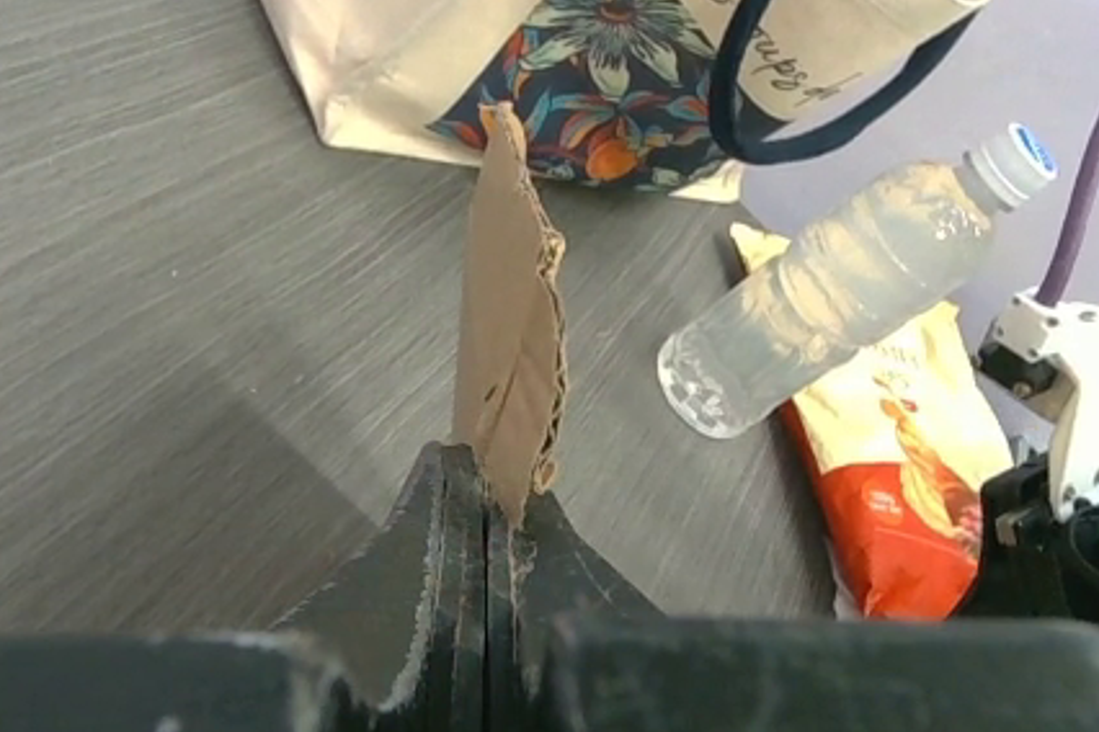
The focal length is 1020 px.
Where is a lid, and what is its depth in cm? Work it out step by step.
Position in the image: (1009, 161)
Edges: (992, 137), (1035, 192)
Size in pixels = √((1035 − 992)² + (192 − 137)²) = 70 px
True size ≈ 2.9 cm
Depth = focal length × true size / size in pixels = 1020 × 2.9 / 70 = 42.3 cm
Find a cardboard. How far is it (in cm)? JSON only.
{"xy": [512, 341], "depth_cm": 12.8}
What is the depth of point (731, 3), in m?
0.467
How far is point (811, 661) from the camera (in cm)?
3.4
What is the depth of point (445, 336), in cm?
46.6
